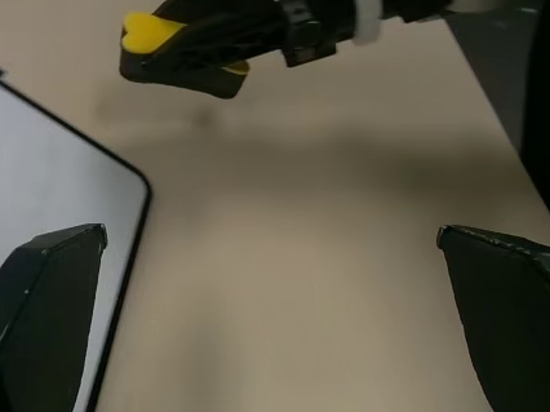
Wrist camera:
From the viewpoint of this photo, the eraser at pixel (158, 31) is 0.240 m away.
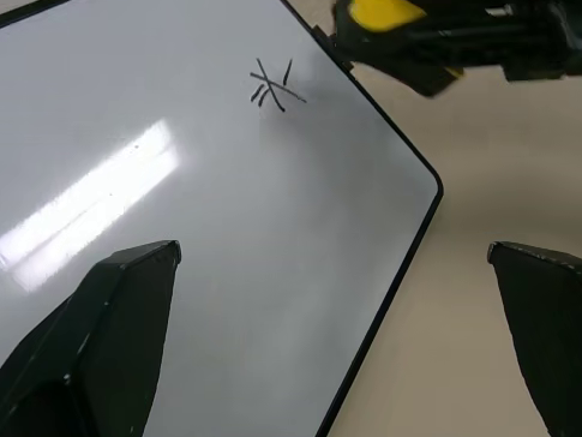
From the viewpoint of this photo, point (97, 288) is 0.072 m away.
